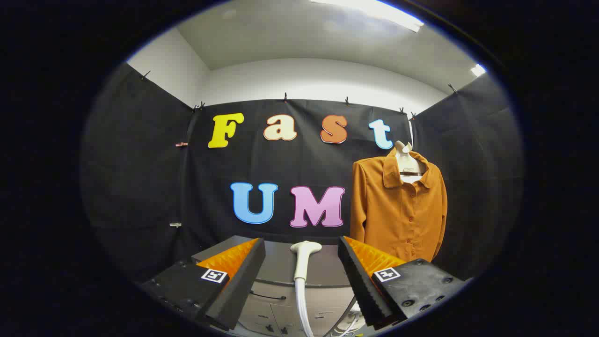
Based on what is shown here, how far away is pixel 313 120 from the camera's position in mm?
1087

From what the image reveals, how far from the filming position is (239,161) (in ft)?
3.313

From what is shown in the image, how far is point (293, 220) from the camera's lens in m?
0.970

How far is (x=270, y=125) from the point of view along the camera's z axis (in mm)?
1062

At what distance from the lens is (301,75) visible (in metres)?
1.186

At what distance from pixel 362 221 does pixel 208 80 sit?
202.2cm

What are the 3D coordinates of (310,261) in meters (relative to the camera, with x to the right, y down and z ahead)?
(0.024, 0.334, 0.435)

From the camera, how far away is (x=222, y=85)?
114.9 centimetres

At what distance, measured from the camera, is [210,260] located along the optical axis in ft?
0.274

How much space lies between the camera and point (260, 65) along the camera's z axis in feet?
3.945

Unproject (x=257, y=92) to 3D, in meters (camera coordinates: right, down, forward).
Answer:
(-0.400, -0.837, 1.132)

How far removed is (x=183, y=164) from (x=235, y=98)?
0.790 meters

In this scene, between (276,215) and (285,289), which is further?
(276,215)

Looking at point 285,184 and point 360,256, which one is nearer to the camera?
point 360,256

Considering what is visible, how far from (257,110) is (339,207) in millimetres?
1039

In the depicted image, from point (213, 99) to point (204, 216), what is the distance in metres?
1.193

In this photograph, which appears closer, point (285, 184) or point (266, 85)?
point (285, 184)
